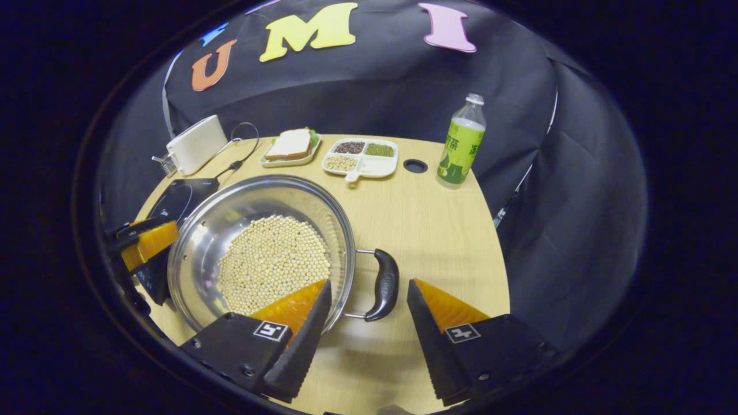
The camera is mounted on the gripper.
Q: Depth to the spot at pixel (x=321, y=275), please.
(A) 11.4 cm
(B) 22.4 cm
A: B
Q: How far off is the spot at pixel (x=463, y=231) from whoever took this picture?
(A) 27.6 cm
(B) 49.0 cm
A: A
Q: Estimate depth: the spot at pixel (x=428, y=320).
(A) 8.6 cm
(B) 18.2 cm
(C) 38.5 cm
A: A
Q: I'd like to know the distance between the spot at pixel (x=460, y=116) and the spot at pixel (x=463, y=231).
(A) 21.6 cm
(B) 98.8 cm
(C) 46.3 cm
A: A
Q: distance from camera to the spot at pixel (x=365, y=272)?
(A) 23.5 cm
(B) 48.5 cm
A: A
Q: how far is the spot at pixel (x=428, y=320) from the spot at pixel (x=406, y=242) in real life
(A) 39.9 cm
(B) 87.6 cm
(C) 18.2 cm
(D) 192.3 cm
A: C
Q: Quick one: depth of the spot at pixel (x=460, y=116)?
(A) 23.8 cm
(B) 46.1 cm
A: A
